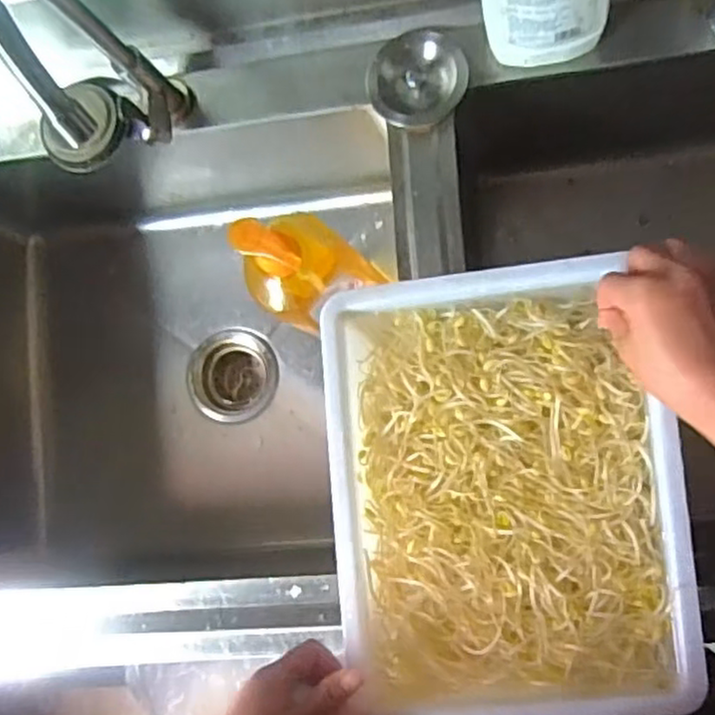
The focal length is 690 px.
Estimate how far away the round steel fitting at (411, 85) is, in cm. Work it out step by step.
Endpoints: (366, 80), (469, 79)
Real size: about 8.9 cm
Size in pixels = sqrt((469 - 366)^2 + (80 - 79)^2) = 103 px
Depth = focal length * real size / size in pixels = 690 * 8.9 / 103 = 59.6 cm
